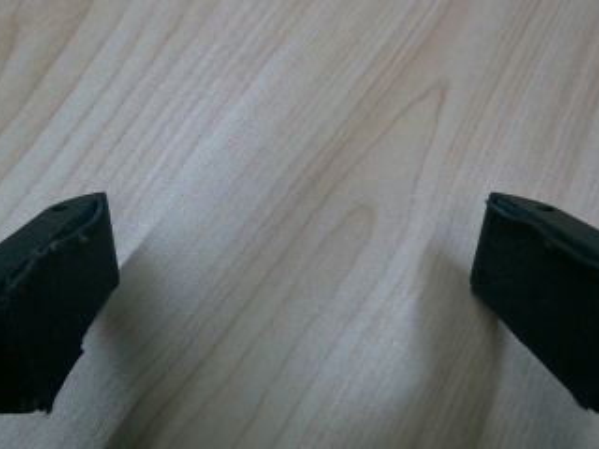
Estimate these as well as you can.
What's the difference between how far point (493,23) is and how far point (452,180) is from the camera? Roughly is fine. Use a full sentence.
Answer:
Depth-wise, point (493,23) exceeds point (452,180) by 25 mm.
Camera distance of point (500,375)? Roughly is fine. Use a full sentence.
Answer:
By my estimate, point (500,375) is 94 mm from the camera.
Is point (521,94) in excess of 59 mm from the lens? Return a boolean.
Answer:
true
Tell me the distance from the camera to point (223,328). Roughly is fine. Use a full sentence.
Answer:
The distance between the lens and point (223,328) is 93 mm.
